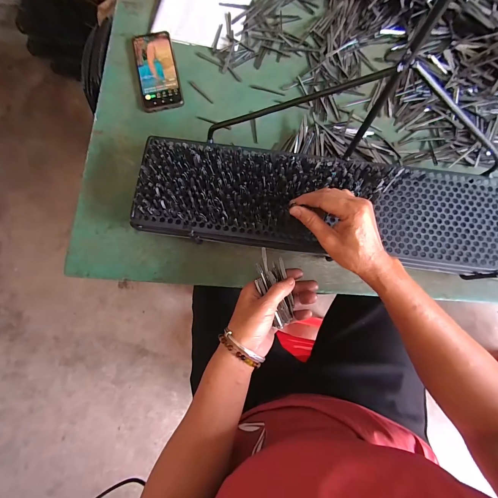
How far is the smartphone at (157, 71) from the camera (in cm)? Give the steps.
Edges: (150, 33), (164, 110)
True size across the line of sight: about 14.9 cm
Size in the image = sqrt((164 - 150)^2 + (110 - 33)^2) = 78 px
Focal length: about 250 px
Distance = focal length * true size / size in the image = 250 * 14.9 / 78 = 47.8 cm
